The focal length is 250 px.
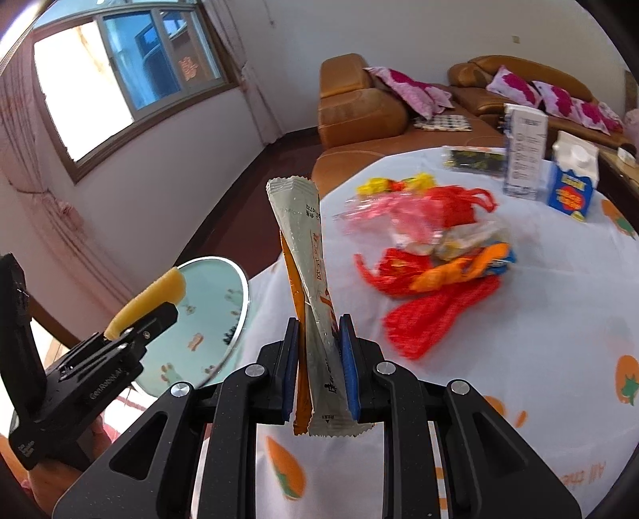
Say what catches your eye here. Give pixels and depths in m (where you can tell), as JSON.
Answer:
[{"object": "tan leather sofa", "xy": [360, 108], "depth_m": 1.008}, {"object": "window", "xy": [120, 76]}, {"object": "checked cloth", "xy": [443, 123], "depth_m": 1.070}]

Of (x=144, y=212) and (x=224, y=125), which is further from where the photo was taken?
(x=224, y=125)

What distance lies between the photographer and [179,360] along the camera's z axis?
1.183 ft

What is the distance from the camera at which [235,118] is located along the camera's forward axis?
1859 mm

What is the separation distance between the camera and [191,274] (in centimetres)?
36.3

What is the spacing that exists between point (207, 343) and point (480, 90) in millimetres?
2454

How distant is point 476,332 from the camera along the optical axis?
16.8 cm

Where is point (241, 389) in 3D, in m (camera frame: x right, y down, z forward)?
(-0.023, 0.039, 0.066)

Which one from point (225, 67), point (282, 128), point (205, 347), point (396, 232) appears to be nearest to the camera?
point (396, 232)

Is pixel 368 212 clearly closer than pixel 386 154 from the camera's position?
Yes

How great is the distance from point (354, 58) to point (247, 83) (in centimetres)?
122.0

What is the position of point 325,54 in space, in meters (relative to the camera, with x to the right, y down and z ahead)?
(0.089, -2.034, 1.784)

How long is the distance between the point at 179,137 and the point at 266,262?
1.04 metres

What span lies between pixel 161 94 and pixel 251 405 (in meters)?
1.92

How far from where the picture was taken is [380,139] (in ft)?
3.38

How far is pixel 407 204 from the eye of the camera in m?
0.20

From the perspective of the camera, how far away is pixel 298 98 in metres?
2.15

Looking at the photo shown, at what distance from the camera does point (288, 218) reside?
12.3 cm
